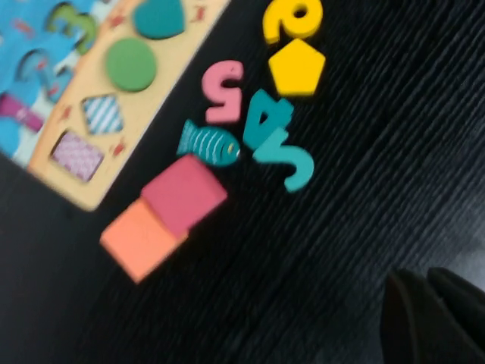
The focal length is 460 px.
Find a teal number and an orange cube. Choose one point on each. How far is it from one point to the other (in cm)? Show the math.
Teal number: pixel (276, 140), depth ≈ 30.2 cm
Orange cube: pixel (140, 239), depth ≈ 29.9 cm
Offset across the image ≈ 10.9 cm
Depth offset = 30.2 - 29.9 = 0.3 cm
Total distance = sqrt(offset across the image^2 + depth offset^2) = sqrt(10.9^2 + 0.3^2) = 10.9 cm
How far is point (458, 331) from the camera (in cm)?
8.3
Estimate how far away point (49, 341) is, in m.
0.340
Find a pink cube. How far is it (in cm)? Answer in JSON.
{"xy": [183, 194], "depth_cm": 29.6}
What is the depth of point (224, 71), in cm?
30.6
